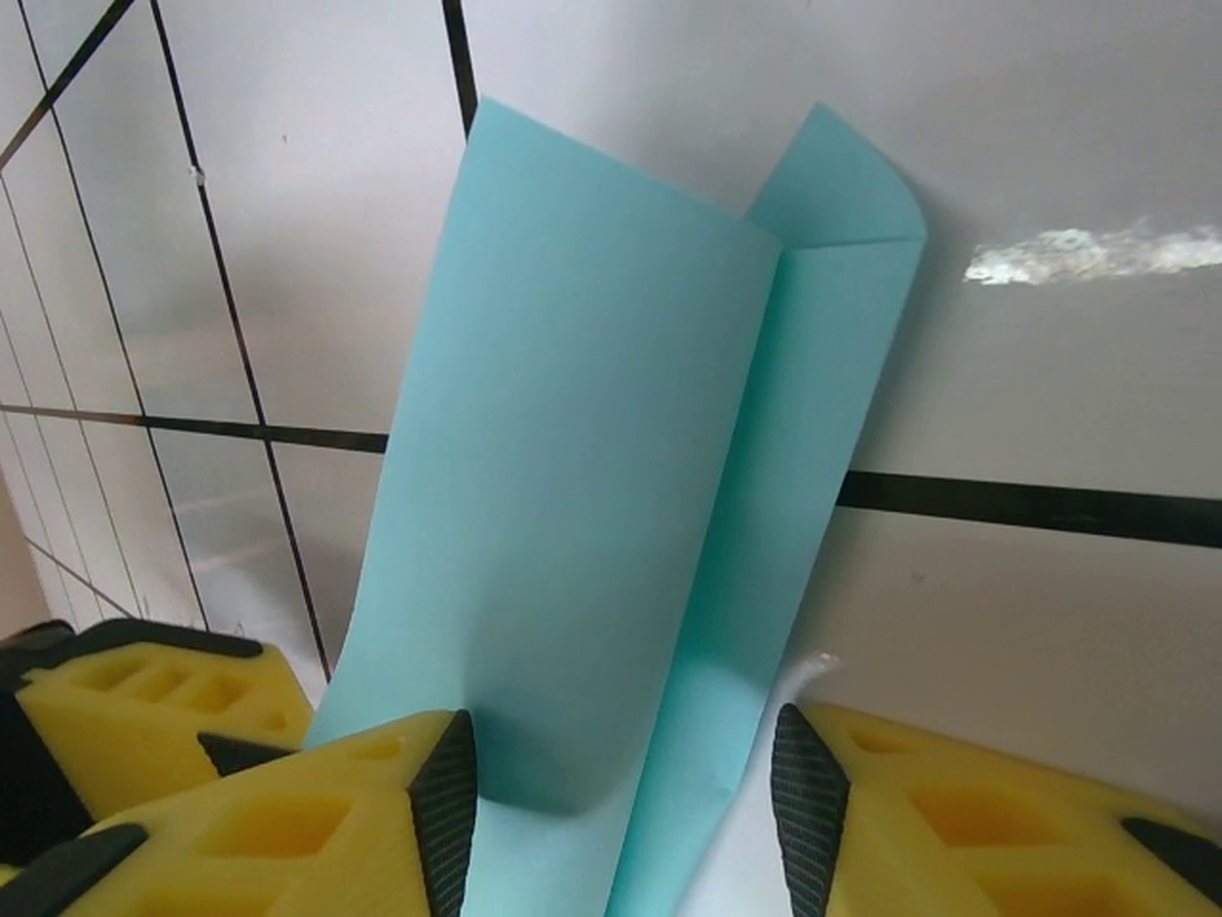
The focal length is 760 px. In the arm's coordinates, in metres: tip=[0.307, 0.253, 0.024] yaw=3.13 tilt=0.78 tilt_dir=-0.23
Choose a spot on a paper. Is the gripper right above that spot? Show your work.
Paper: pixel (558, 469)
Spot straight below the gripper: (710, 685)
Gap right in the picture ≈ -0.016 m
Gap up in the picture ≈ 0.031 m
Picture right, in the arm's axes = (cos(yaw), sin(yaw)) = (cos(3.13), sin(3.13)) = (-1.000, 0.012)
Picture up, in the arm's axes = (-sin(yaw), cos(yaw)) = (-0.012, -1.000)
Move = gap right · picture right + gap up · picture up = -0.016 · (-1.000, 0.012) + 0.031 · (-0.012, -1.000) = (0.016, -0.031) m
Target = tip + move = (0.307, 0.253) + (0.016, -0.031) = (0.323, 0.222) m
Length of the move = √(0.016² + (-0.031)²) = 0.035 m
Lined up (within 0.02 m)? 0.035 ≥ 0.02, so no
